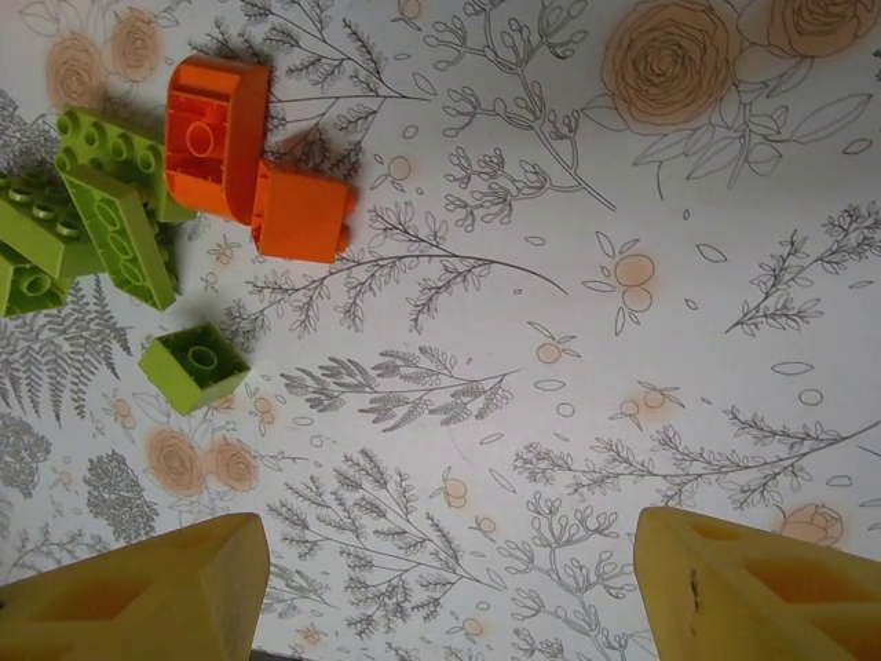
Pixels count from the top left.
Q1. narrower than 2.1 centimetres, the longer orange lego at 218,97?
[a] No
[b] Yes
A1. [a] No

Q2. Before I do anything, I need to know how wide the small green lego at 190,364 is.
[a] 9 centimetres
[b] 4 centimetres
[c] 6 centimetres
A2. [b] 4 centimetres

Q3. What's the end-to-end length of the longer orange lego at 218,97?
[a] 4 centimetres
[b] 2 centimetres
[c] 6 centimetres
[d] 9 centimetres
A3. [c] 6 centimetres

